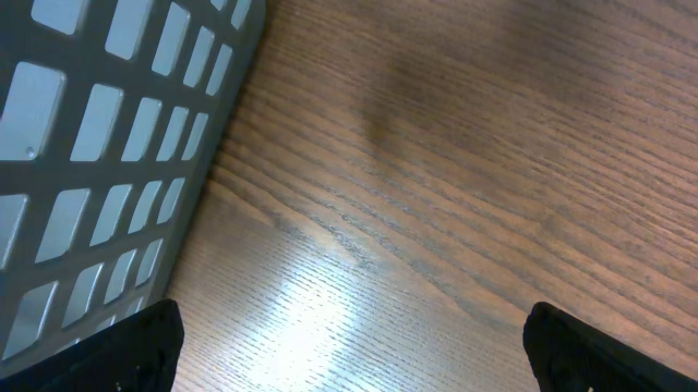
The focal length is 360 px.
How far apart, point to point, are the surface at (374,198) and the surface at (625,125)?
15.1 centimetres
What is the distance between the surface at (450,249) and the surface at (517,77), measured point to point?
11.1 centimetres
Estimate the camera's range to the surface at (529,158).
21.1 centimetres
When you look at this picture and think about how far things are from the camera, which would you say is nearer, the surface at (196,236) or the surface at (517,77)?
the surface at (517,77)
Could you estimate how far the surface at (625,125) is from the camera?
20.2 centimetres
